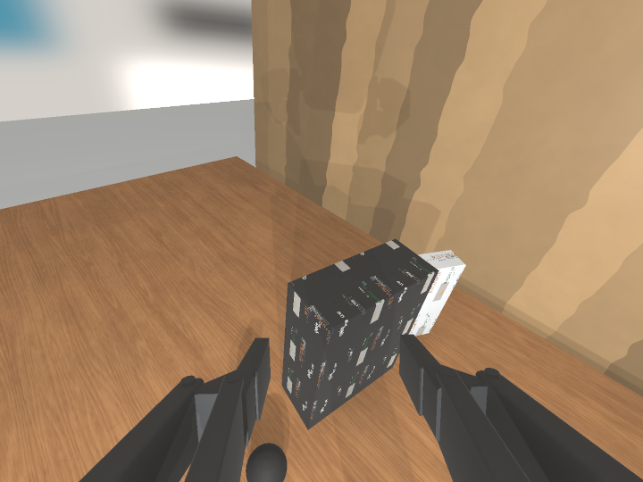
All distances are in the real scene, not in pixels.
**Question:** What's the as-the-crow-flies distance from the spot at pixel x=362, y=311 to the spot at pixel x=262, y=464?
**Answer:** around 6.9 inches

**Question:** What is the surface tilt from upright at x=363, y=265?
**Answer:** around 90°

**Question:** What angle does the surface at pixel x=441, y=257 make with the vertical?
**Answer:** around 90°

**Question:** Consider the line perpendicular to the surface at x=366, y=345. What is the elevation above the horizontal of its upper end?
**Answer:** around 0°

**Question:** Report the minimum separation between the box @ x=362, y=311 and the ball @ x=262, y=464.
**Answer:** around 1.5 inches

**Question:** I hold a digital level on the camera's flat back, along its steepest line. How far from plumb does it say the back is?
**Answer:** around 37°

